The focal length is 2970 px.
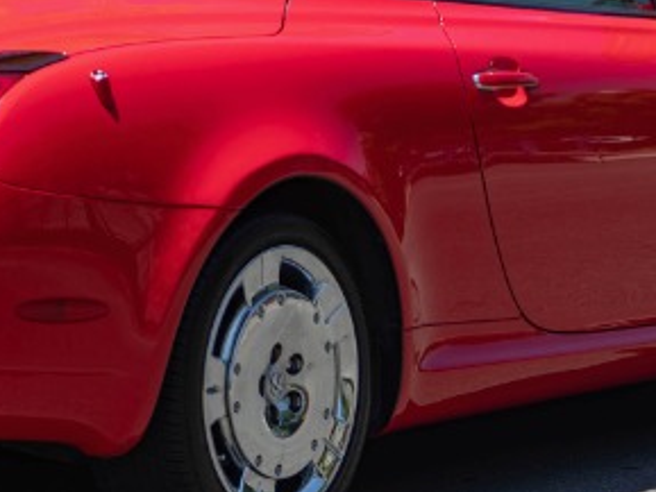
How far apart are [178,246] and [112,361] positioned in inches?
9.9

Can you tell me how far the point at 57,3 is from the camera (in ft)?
18.3

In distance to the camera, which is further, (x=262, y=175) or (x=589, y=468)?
(x=589, y=468)

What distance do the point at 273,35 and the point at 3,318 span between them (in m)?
0.90

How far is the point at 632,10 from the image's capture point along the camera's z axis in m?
7.01

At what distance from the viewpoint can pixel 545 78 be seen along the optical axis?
6.43 meters

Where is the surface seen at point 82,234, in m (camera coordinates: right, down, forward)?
(-0.44, -0.02, 5.33)

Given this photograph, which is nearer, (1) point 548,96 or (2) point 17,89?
(2) point 17,89

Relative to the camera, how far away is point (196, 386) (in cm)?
558

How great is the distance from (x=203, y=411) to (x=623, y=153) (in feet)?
4.81

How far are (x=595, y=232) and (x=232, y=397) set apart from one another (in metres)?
1.23

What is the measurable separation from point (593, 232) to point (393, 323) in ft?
2.22

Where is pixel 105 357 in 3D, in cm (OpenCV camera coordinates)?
(-40, 20, 539)

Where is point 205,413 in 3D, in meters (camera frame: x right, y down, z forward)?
(-0.23, 0.32, 5.62)

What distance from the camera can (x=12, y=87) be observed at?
17.3 feet

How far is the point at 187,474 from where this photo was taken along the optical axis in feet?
18.3

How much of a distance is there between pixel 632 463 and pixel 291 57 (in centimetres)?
175

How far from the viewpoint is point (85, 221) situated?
17.5 ft

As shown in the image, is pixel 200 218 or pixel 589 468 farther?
pixel 589 468

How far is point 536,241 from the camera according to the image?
6399mm

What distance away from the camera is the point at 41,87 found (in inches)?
208
